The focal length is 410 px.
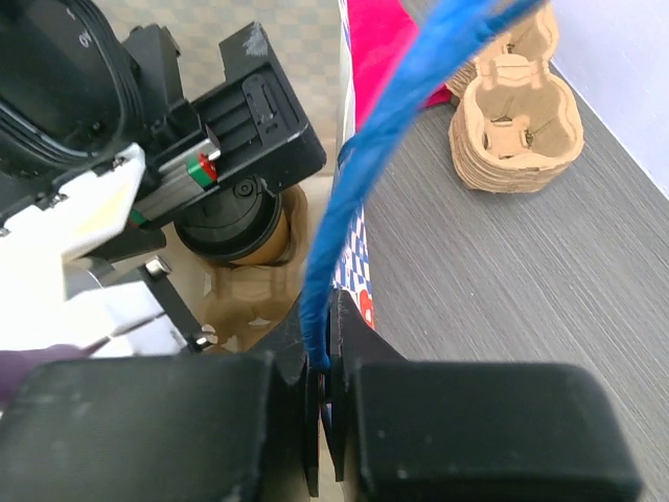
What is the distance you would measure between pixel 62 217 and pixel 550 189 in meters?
0.475

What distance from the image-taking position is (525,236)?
44.1 cm

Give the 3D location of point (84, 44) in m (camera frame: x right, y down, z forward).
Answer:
(-0.070, -0.057, 0.112)

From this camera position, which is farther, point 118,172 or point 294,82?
point 294,82

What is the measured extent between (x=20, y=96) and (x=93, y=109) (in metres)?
0.017

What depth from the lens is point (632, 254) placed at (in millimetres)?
443

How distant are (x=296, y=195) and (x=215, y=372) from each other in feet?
1.164

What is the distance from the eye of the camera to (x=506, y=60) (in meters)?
0.392

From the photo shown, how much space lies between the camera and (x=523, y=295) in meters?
0.422

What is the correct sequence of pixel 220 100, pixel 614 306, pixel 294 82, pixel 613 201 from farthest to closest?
pixel 613 201
pixel 614 306
pixel 294 82
pixel 220 100

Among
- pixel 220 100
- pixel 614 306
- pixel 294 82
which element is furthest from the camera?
pixel 614 306

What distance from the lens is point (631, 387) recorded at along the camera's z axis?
0.401m

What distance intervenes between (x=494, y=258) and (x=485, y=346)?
0.093 metres

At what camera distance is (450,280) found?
42.2 centimetres

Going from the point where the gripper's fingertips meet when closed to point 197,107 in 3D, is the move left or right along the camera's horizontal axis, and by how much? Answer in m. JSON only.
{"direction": "left", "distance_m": 0.046}

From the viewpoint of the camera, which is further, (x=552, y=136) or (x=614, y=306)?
(x=614, y=306)

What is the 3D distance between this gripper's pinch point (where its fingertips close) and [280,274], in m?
0.218

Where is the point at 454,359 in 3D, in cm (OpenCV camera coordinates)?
(11.5, 10.6, 39.9)

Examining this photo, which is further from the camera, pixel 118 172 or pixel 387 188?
pixel 387 188

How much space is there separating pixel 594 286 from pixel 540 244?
0.069 meters

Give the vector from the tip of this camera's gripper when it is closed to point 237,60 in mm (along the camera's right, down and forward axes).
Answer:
(-35, -90, 6)

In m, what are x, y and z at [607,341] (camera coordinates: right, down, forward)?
(0.277, 0.093, 0.413)

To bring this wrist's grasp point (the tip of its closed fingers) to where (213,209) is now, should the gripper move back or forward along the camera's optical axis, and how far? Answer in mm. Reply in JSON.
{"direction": "forward", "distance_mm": 153}

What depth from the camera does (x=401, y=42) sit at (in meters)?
0.479

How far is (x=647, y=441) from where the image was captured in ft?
1.268

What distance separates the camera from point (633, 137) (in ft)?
1.535

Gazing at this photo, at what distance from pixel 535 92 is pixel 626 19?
0.442 feet
